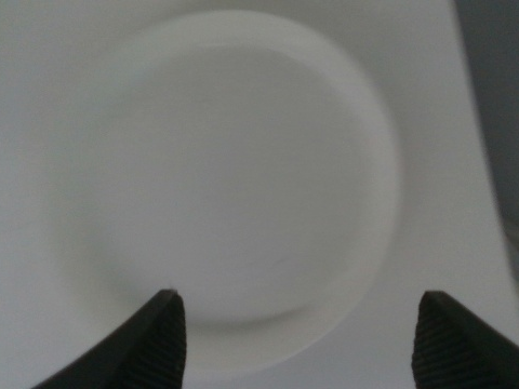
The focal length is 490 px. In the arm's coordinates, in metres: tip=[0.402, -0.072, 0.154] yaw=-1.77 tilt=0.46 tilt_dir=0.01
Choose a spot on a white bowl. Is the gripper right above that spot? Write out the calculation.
White bowl: pixel (241, 183)
Where the gripper would land: (313, 277)
Error right in the image ≈ -0.040 m
Error up in the image ≈ 0.052 m
Image right, in the arm's axes = (cos(yaw), sin(yaw)) = (cos(-1.77), sin(-1.77)) = (-0.198, -0.980)
Image up, in the arm's axes = (-sin(yaw), cos(yaw)) = (0.980, -0.198)
Move = error right × image right + error up × image up = -0.040 × (-0.198, -0.980) + 0.052 × (0.980, -0.198) = (0.059, 0.029) m
New position = tip + move = (0.402, -0.072) + (0.059, 0.029) = (0.461, -0.043) m
Length of the move = √(0.059² + 0.029²) = 0.066 m
Lined up (within 0.02 m)? 0.066 ≥ 0.02, so no
